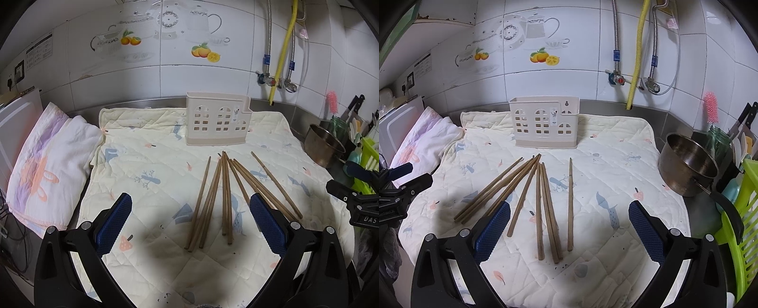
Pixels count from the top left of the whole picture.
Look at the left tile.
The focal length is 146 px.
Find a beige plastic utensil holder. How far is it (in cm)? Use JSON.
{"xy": [216, 121], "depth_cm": 38.9}
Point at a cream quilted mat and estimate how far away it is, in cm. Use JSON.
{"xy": [151, 165], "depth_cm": 34.4}
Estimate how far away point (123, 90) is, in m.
0.415
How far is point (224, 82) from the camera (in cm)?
47.4
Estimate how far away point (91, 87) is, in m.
0.372
